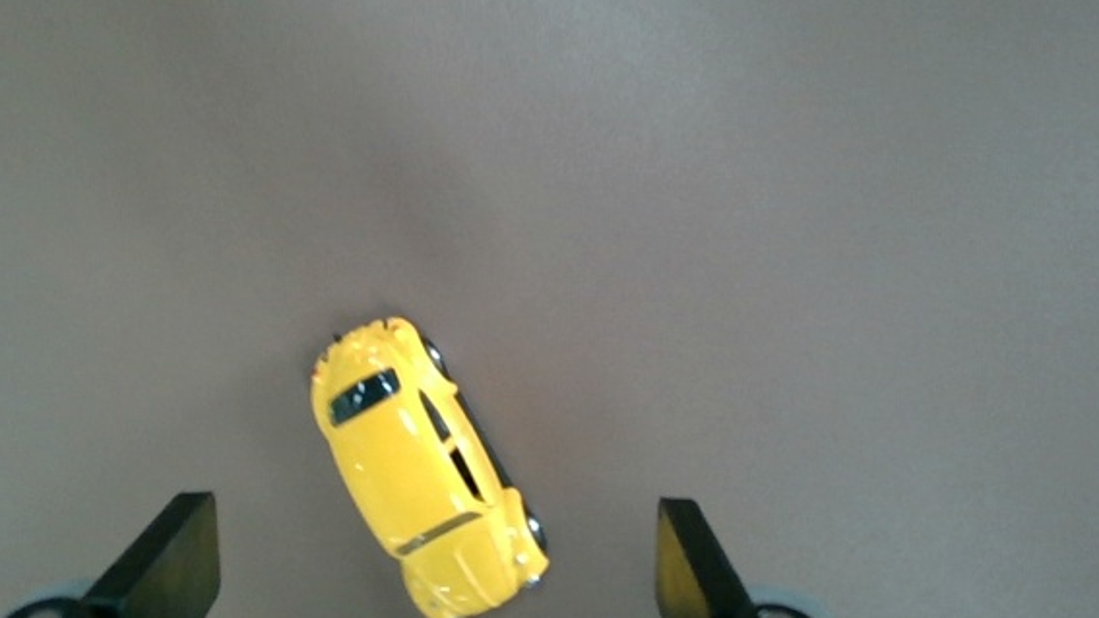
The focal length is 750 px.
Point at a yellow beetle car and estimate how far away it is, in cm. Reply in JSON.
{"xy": [435, 494], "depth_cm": 23.7}
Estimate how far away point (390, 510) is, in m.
0.24
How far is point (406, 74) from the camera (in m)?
0.27
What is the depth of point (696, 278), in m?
0.27
